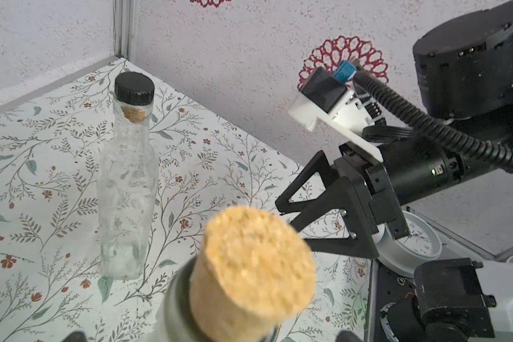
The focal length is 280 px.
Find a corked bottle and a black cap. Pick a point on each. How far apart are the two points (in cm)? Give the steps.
Corked bottle: at (128, 163), depth ≈ 23.8 cm
Black cap: at (133, 85), depth ≈ 20.2 cm
Difference across the image ≈ 5.2 cm
Depth difference = 23.8 - 20.2 = 3.6 cm
Straight-line distance = sqrt(difference across the image^2 + depth difference^2) = sqrt(5.2^2 + 3.6^2) = 6.3 cm
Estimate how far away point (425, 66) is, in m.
0.214
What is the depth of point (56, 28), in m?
0.566
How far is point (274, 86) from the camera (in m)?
0.637
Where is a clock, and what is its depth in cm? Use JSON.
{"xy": [406, 252], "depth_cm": 49.2}
